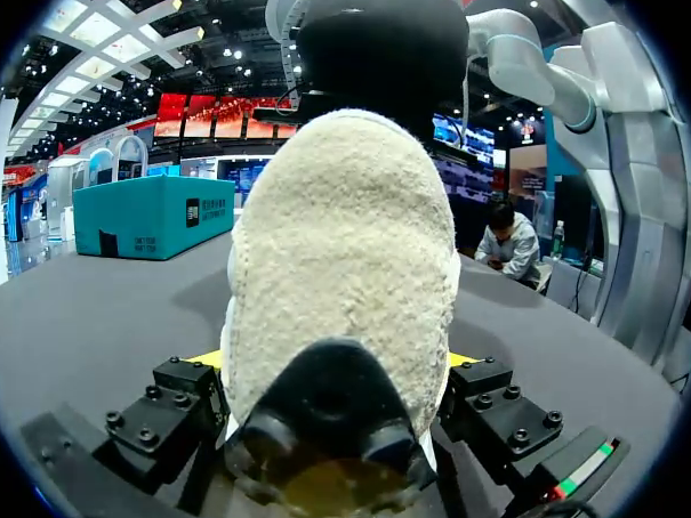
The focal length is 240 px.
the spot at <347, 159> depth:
6.0 cm
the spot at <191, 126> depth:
375.8 cm
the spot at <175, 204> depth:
32.8 cm
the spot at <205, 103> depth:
368.6 cm
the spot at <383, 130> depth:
6.2 cm
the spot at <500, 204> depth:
128.6 cm
